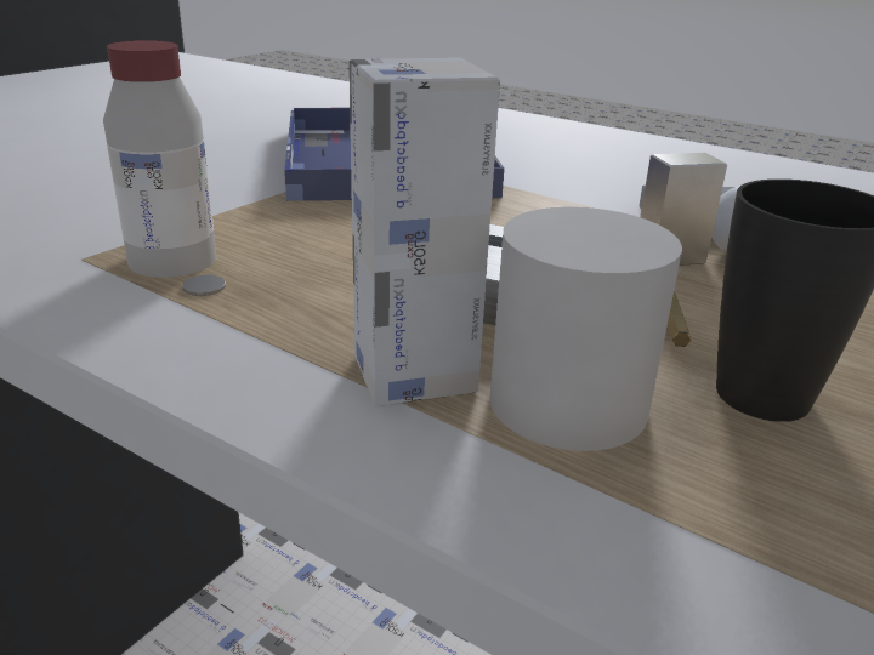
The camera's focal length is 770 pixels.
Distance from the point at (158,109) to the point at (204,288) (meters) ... 0.082 m
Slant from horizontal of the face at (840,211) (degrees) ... 88°
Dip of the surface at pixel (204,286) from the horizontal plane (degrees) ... 2°
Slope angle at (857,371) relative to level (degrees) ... 0°
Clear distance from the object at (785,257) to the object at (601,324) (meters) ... 0.023 m
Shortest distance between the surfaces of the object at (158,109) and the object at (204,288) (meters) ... 0.008 m
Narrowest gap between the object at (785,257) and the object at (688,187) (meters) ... 0.097 m
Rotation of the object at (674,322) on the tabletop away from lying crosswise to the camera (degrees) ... 83°
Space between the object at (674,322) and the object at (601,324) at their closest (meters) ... 0.040 m
